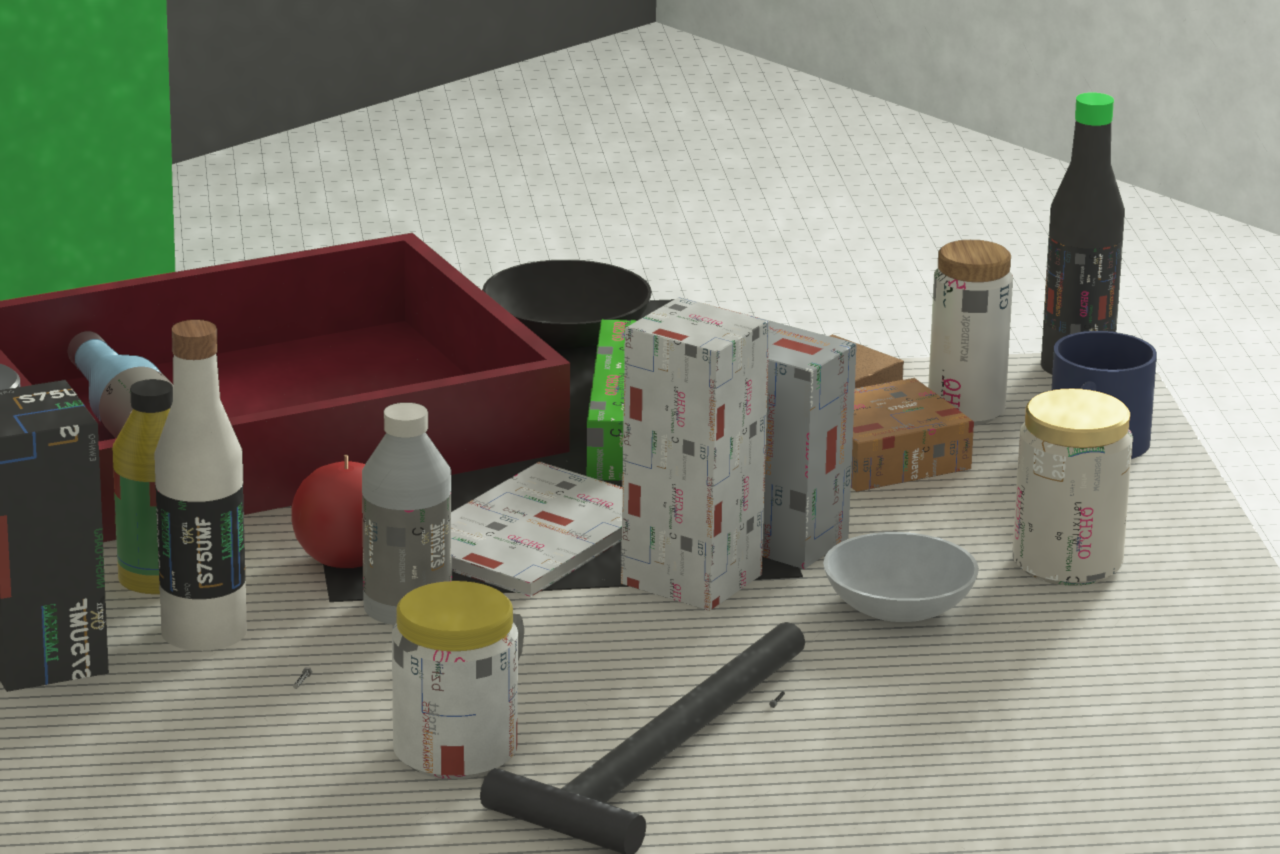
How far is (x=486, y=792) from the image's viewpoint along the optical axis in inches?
100.63

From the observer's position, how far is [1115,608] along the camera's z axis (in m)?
2.85

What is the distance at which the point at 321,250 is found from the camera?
324.7 cm

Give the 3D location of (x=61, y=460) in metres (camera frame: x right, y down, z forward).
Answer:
(-0.387, 0.022, 2.654)

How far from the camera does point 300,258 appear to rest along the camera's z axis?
323.3 centimetres

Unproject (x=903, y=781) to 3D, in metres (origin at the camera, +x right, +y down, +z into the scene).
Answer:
(0.173, 0.233, 2.613)

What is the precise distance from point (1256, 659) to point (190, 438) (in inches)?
29.83

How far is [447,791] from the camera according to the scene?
8.501ft

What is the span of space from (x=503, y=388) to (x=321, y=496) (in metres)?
0.23

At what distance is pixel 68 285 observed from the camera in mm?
5400

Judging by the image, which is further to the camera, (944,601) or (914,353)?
(914,353)

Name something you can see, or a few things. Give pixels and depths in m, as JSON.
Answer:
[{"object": "hammer", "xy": [637, 754], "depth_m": 2.595}, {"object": "bottle", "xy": [1084, 234], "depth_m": 3.168}]

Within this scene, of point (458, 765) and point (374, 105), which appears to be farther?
point (374, 105)

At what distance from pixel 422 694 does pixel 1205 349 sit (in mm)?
3040

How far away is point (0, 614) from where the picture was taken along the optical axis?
8.809 feet

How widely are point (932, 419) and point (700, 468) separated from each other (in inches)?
12.37

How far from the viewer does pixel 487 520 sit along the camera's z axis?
2.93 meters

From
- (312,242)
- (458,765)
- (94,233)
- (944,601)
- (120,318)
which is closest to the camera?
(458,765)
